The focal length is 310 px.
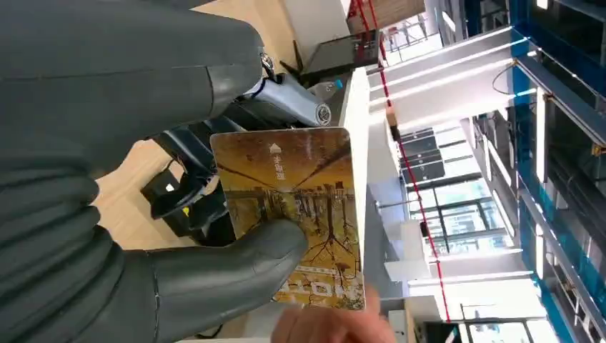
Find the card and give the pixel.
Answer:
[294,214]

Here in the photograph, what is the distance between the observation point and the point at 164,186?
1.678 feet
